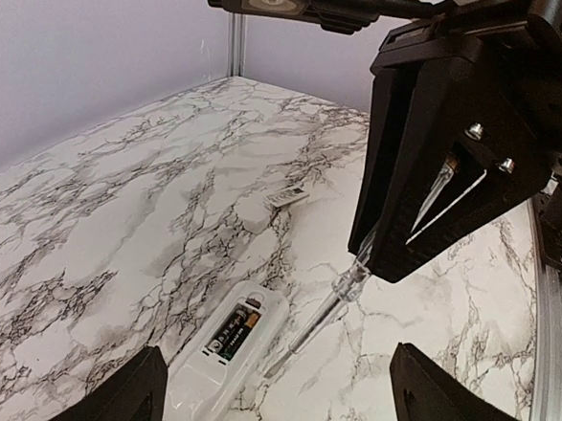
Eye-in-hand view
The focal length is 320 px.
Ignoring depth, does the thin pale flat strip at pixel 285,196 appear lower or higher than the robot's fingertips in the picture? Higher
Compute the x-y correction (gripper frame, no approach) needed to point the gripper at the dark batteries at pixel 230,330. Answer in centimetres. Left by 3.4 centimetres and down by 9.0 centimetres
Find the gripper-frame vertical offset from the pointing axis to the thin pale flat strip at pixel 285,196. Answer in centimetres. Down by 6.5 centimetres
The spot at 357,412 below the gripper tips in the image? Yes
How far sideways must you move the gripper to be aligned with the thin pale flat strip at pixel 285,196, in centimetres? Right by 1.0 centimetres
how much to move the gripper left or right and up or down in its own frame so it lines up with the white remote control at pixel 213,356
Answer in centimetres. Left by 4.3 centimetres and down by 9.3 centimetres
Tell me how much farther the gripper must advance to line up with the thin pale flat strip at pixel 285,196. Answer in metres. 0.282 metres
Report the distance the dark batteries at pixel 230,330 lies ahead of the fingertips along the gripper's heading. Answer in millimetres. 98 millimetres
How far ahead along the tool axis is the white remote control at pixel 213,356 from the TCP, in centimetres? 7.5 centimetres
